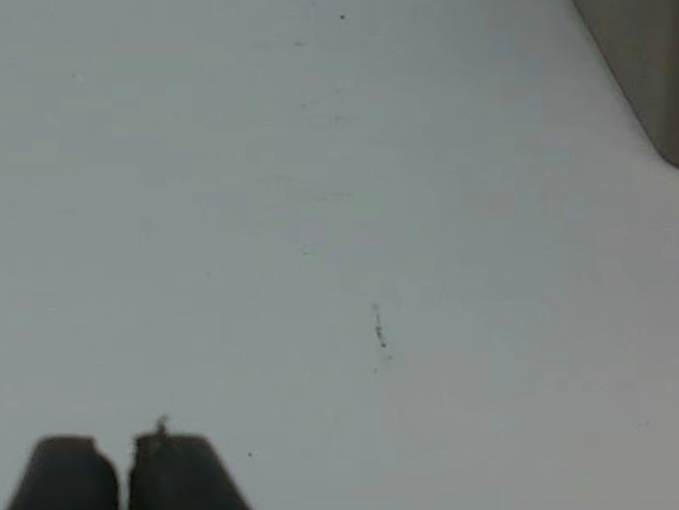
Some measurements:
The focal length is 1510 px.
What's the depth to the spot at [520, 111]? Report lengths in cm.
46.6
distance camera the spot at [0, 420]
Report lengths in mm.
332
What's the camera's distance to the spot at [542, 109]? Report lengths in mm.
467
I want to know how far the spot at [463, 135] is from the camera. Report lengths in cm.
45.1
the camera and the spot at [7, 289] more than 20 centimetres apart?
Yes.
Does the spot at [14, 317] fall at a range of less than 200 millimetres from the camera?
No.
